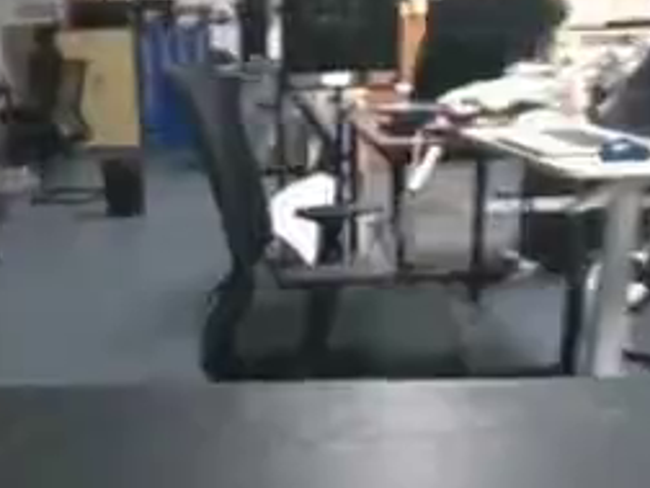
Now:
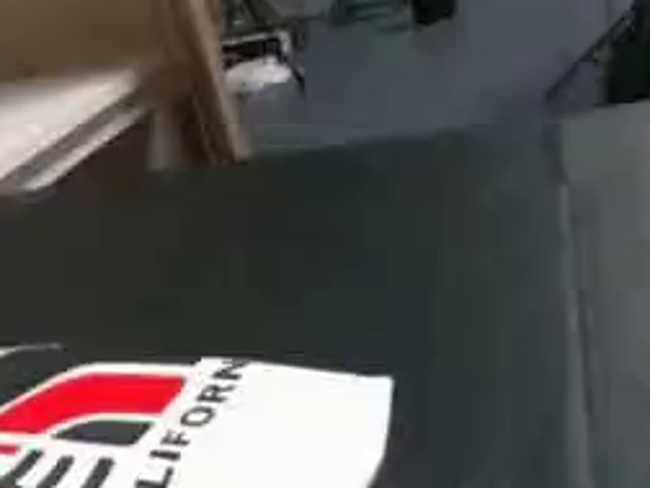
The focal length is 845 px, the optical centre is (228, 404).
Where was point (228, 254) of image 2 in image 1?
out of view
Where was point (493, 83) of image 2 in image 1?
[165, 280]
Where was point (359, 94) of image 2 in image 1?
[46, 273]
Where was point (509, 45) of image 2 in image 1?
[183, 247]
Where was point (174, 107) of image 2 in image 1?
out of view
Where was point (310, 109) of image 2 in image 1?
out of view
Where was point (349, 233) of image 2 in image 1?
out of view
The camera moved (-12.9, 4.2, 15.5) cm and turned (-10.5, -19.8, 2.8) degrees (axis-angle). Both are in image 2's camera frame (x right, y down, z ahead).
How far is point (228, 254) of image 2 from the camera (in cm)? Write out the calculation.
In image 1: out of view, so can't triangulate
Estimated depth ≈ 46.8 cm
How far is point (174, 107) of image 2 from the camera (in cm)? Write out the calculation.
In image 1: out of view, so can't triangulate
Estimated depth ≈ 123.2 cm
